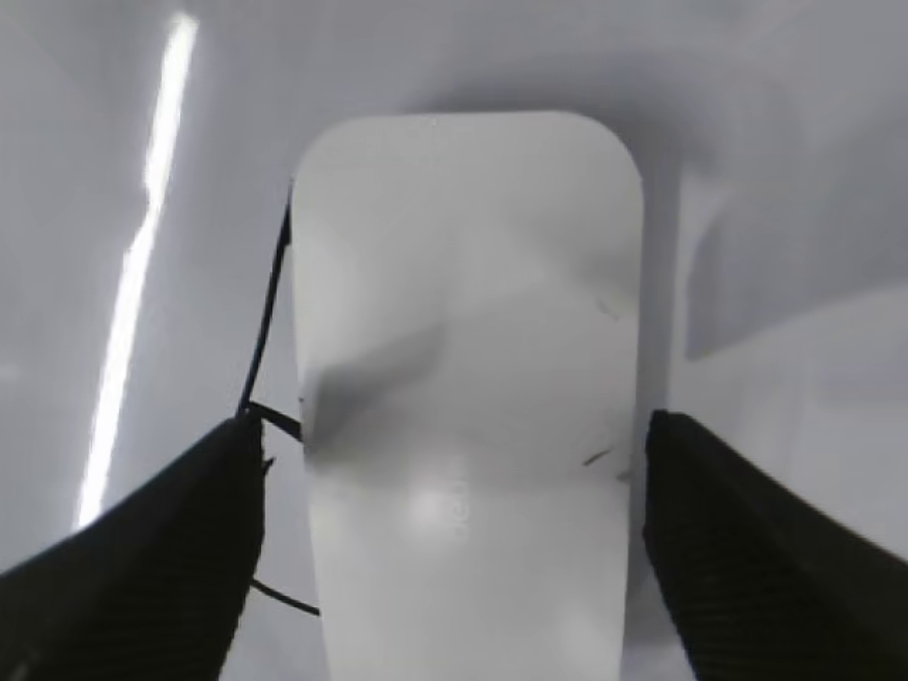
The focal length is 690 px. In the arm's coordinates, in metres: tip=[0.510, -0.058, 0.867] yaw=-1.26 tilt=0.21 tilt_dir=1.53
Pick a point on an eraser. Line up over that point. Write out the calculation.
Eraser: at (461, 385)
Spot straight below the gripper: (453, 452)
Offset right in the picture ≈ 0.001 m
Offset up in the picture ≈ 0.013 m
Picture right, in the arm's axes = (cos(yaw), sin(yaw)) = (cos(-1.26), sin(-1.26)) = (0.306, -0.952)
Picture up, in the arm's axes = (-sin(yaw), cos(yaw)) = (0.952, 0.306)
Move = offset right × picture right + offset up × picture up = 0.001 × (0.306, -0.952) + 0.013 × (0.952, 0.306) = (0.013, 0.003) m
Target = tip + move = (0.510, -0.058) + (0.013, 0.003) = (0.523, -0.055) m
Distance to move = √(0.013² + 0.003²) = 0.013 m
Lined up before the move (within 0.02 m)? 0.013 < 0.02, so yes
